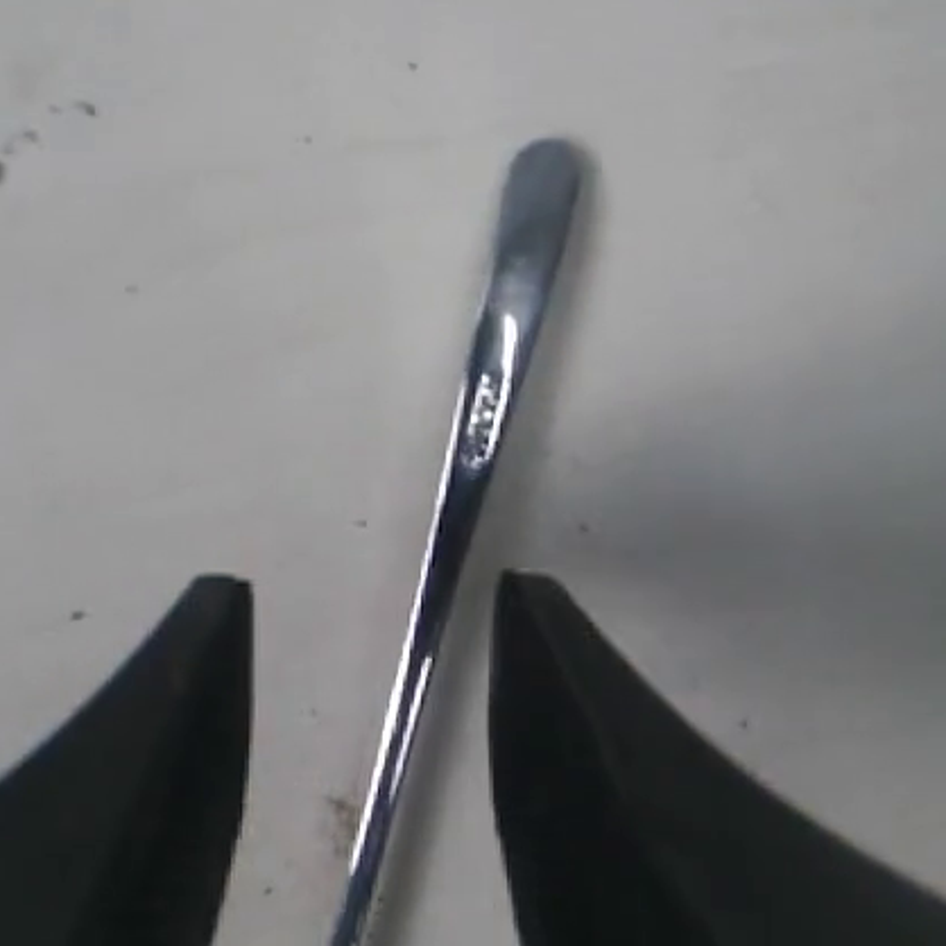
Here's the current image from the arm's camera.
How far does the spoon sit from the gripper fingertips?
2.8 inches
